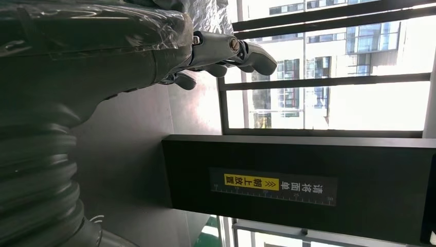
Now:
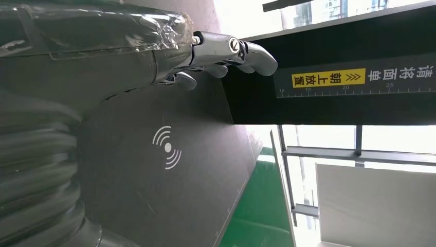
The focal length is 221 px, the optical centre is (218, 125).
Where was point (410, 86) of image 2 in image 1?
[309, 198]
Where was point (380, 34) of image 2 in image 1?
[286, 156]
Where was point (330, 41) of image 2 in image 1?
[253, 154]
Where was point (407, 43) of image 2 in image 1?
[304, 166]
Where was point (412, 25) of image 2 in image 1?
[305, 154]
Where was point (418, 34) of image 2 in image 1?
[310, 161]
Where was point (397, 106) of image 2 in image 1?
[303, 212]
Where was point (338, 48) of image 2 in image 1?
[258, 160]
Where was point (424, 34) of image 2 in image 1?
[313, 162]
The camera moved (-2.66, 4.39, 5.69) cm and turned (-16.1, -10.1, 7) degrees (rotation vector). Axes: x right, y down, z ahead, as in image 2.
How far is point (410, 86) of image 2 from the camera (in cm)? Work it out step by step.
Match in image 1: (309, 198)
Lens distortion: small
Without the rotation = (309, 198) rotated by (16.1, 10.1, -7) degrees = (358, 123)
Shift in x = 358 - 410 = -52 px
Pixels from centre = 358 - 218 = 140 px
Depth = (focal length * move right - pixels from centre * move ahead) / shift = (221 * (-2.66) - 140 * 5.69) / (-52) = (-587.86 - 796.6) / (-52) = -1384.46 / (-52) = 26.6 cm
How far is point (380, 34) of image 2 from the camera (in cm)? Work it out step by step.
Match in image 1: (286, 156)
Lens distortion: small
Without the rotation = (286, 156) rotated by (16.1, 10.1, -7) degrees = (332, 82)
Shift in x = 332 - 380 = -48 px
Pixels from centre = 332 - 218 = 114 px
Depth = (focal length * move right - pixels from centre * move ahead) / shift = (221 * (-2.66) - 114 * 5.69) / (-48) = (-587.86 - 648.66) / (-48) = -1236.52 / (-48) = 25.8 cm
